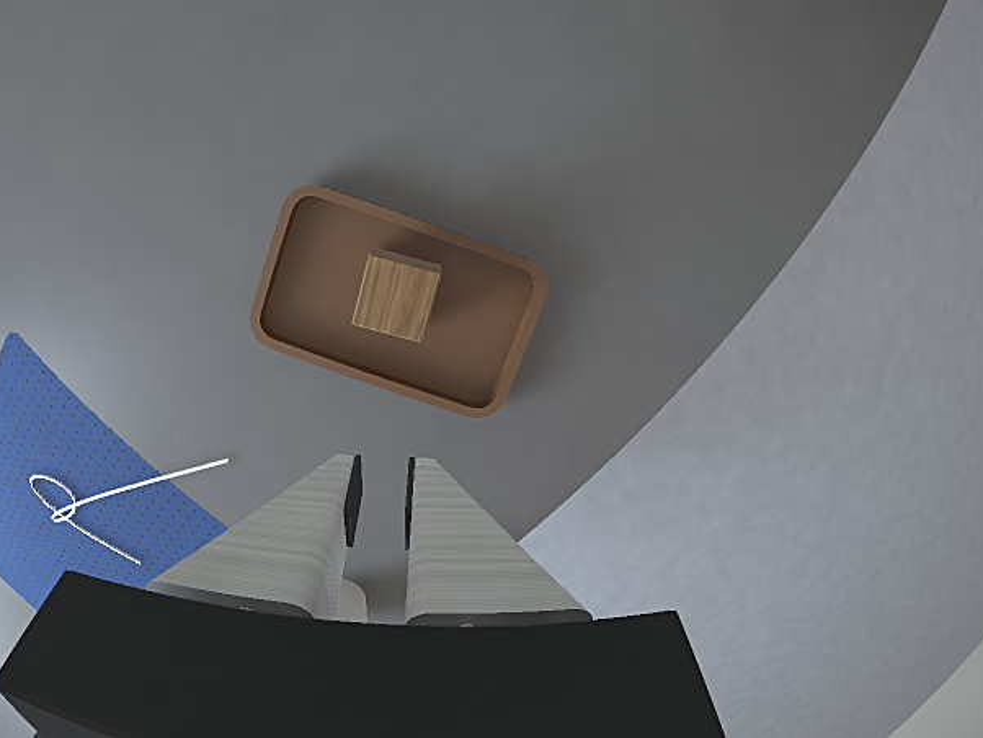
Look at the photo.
Q1. Compute the distance between the fingertips and the block. (in cm)
A1. 20.9

Q2. What three-part shift, in the hand's frame, reaches the spot at pixel <288, 175> (cm)? Count right and down and forward as positive.
A2. [-9.3, -4.6, +26.9]

Q3. What about the tray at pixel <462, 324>, within 45 cm of the jaw tips?
A3. yes

Q4. The gripper needs to line up with the spot at pixel <56, 314>; what side-to-side move does that take (cm)? Use signs: + is right.
A4. -31.4

Q5. find the forward offset of the spot at pixel <56, 314> from the fingertips along the tool axis
(in cm)
A5. 24.8

